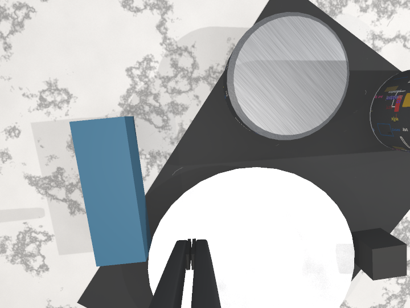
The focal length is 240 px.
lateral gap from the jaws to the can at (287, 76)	6.2 cm to the right.
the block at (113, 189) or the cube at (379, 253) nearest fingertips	The block.
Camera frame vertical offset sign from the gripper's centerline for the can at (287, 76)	Up.
